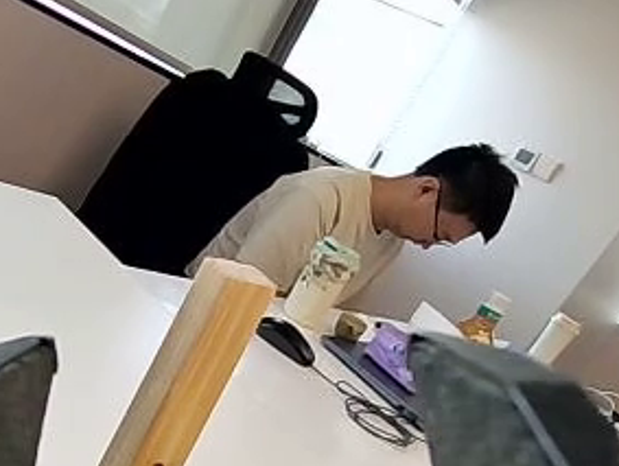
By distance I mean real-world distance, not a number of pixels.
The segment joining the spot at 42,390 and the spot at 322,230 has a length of 104.1 cm.
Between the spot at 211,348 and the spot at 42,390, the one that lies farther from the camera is the spot at 211,348.
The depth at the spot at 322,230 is 113.0 cm.
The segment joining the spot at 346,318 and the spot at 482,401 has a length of 79.0 cm.
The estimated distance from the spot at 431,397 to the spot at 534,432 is 2.4 cm.
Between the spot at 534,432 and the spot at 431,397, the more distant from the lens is the spot at 431,397.
